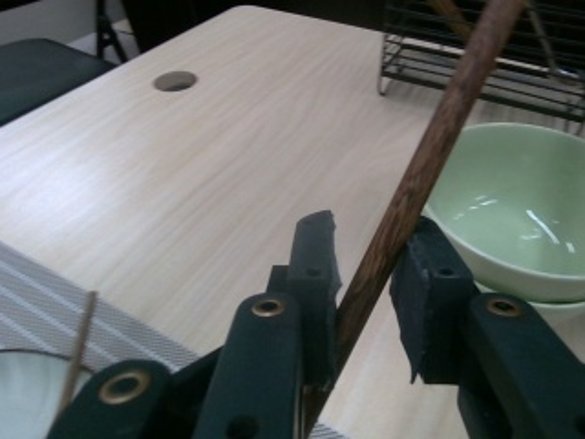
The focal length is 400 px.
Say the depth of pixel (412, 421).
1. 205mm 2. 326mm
1
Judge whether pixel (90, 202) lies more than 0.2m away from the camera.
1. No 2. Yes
2
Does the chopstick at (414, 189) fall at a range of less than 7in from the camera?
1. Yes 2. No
1
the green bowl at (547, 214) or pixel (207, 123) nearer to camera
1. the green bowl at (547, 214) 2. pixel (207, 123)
1
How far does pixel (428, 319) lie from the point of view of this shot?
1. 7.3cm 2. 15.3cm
1
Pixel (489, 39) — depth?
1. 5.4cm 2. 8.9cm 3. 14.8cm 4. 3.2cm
2
